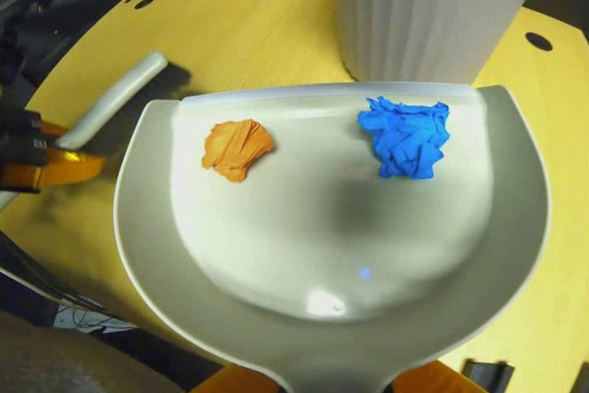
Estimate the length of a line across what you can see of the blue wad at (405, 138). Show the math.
True size ≈ 4.3 cm
Edge pixels: (368, 136), (447, 141)
Apparent size = √((447 - 368)² + (141 - 136)²) = 79 px
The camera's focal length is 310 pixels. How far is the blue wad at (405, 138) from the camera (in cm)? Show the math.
Distance from the camera = focal length · true size / apparent size = 310 · 4.3 / 79 = 16.9 cm
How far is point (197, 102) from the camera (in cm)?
17.2
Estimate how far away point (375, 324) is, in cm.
13.5
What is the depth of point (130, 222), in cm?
12.9
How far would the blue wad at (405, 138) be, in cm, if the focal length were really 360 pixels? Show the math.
Distance from the camera = focal length · true size / apparent size = 360 · 4.3 / 79 = 19.6 cm
